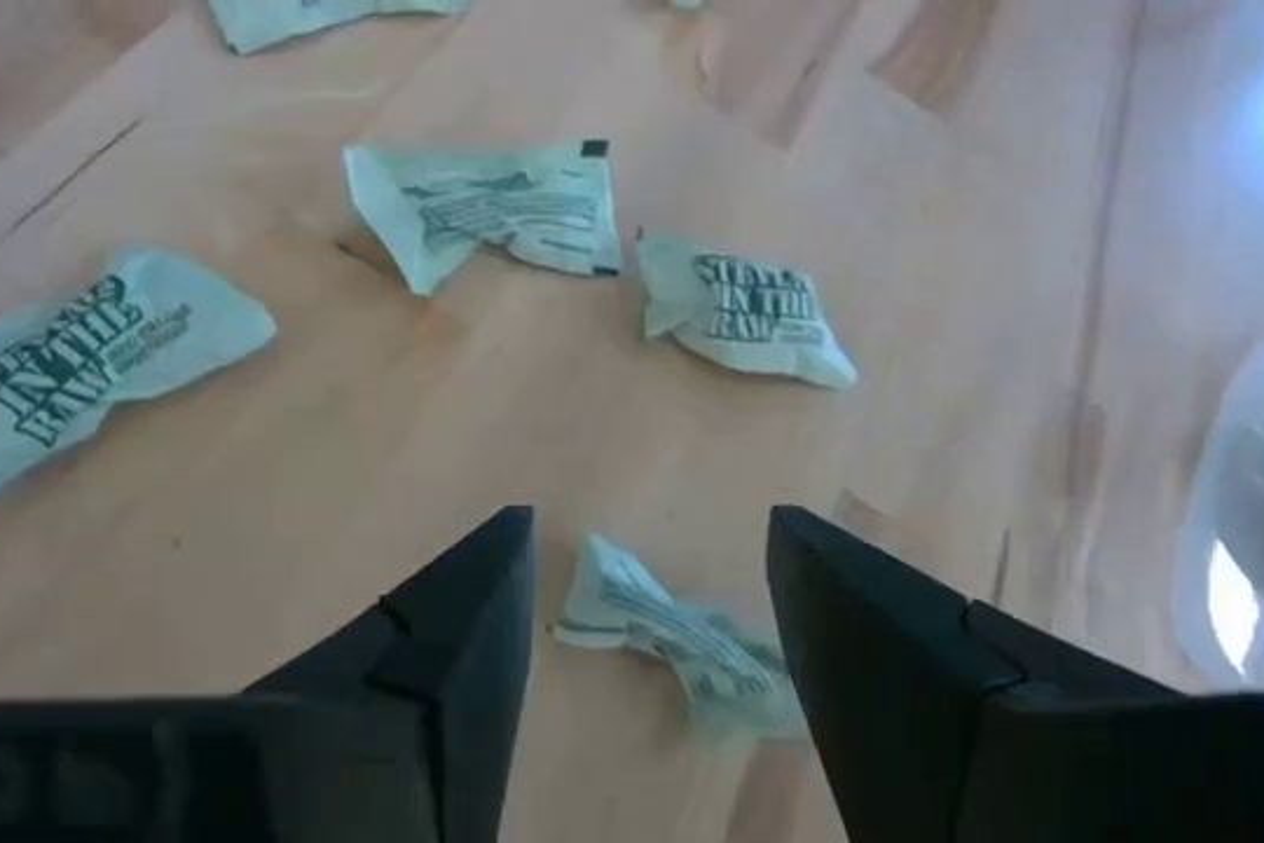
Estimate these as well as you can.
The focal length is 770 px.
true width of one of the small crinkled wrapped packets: 24mm
